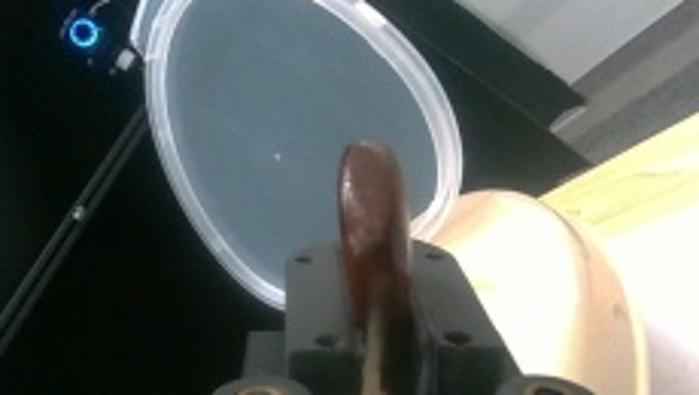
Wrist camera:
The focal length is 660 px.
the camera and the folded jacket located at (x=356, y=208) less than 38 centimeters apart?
The camera can't see the folded jacket from here.
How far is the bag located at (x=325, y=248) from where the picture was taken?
I can't tell, because I don't see any bag.
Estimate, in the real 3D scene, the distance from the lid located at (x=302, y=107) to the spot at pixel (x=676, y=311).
Roughly 22.6 centimeters
